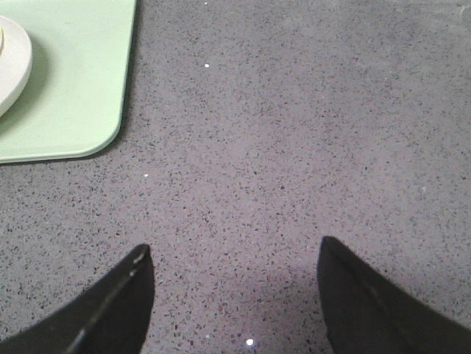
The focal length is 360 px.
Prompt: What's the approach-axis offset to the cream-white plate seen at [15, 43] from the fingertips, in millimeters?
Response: The gripper's remaining advance to be level with the cream-white plate seen at [15, 43] is 315 mm.

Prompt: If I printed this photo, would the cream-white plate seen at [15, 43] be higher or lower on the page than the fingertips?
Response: In the photo, the cream-white plate seen at [15, 43] appears higher than the fingertips.

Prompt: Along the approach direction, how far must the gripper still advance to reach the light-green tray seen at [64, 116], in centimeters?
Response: The approach-axis offset between the TCP and the light-green tray seen at [64, 116] is 24.9 cm.

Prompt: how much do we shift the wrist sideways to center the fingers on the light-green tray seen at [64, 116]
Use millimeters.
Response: Centering the tool tip on the light-green tray seen at [64, 116] calls for a sideways translation of 168 mm to the left.

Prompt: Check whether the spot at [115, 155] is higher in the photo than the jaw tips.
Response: Yes.

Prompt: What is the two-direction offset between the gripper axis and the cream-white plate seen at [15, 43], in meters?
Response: To line the gripper up with the cream-white plate seen at [15, 43] in its own frame, it should move 0.239 m to the left and 0.058 m up.

